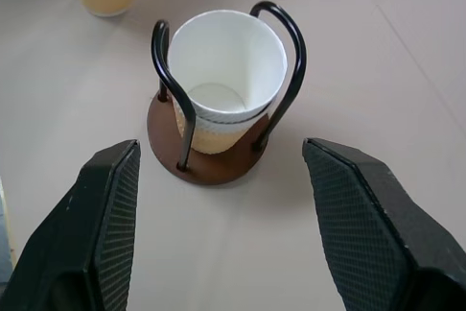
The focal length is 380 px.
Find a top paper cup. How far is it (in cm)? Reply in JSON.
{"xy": [226, 55], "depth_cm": 27.7}
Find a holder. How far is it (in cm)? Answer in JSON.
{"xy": [197, 167], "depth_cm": 30.3}
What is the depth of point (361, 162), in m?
0.078
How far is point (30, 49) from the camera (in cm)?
34.8
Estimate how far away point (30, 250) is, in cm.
6.3
